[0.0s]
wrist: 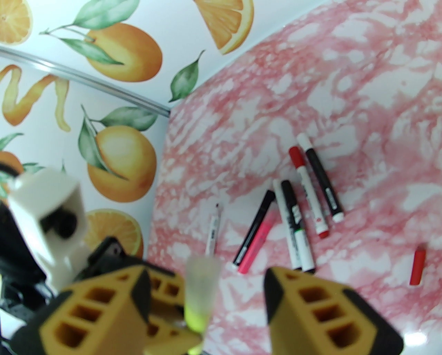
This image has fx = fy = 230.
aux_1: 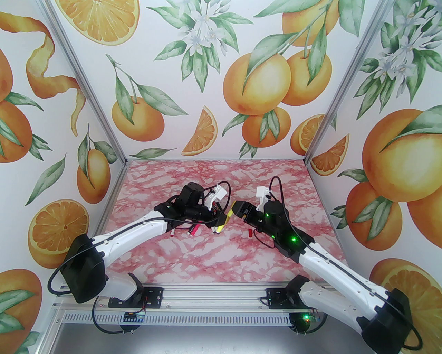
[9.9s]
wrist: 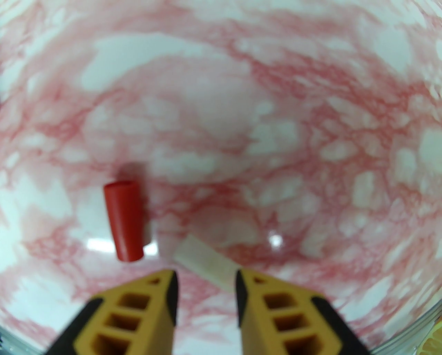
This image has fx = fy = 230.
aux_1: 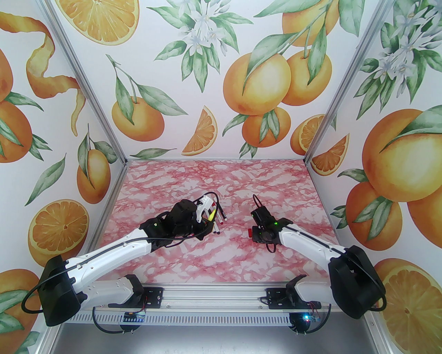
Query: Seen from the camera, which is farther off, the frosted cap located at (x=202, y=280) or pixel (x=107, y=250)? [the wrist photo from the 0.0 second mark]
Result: pixel (x=107, y=250)
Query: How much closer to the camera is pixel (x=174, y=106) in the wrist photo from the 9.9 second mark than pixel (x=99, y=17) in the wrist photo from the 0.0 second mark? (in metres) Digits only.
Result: 0.367
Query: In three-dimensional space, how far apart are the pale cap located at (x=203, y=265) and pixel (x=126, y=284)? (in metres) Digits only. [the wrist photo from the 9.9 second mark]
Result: 0.052
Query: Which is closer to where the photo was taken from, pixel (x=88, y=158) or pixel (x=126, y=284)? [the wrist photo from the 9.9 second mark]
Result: pixel (x=126, y=284)
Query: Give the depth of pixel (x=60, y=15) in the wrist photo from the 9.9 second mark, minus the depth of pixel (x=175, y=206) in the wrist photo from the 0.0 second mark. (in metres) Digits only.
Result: -0.509
